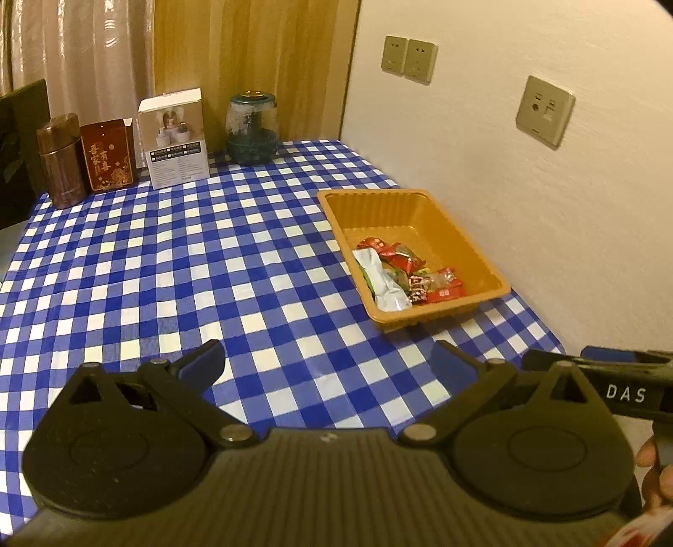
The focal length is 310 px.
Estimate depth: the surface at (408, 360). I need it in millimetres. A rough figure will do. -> 350
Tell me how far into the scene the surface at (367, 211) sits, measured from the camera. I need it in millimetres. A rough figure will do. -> 526
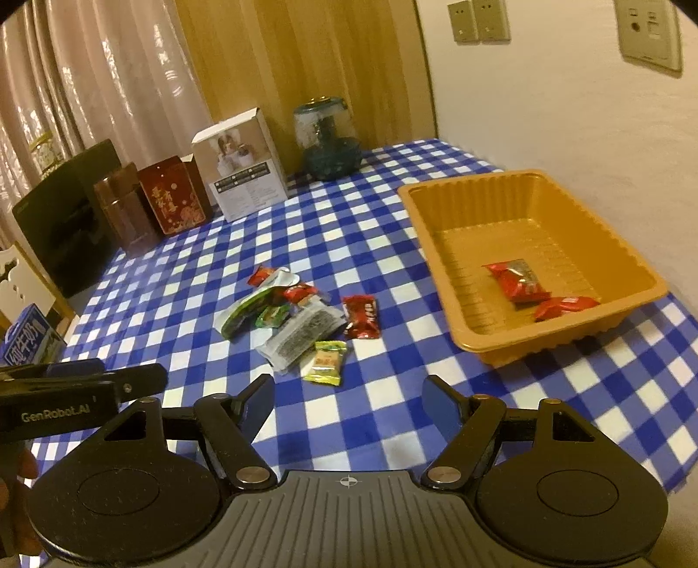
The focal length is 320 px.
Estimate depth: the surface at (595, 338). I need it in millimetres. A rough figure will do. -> 236
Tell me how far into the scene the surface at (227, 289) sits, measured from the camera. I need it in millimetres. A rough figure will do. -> 429
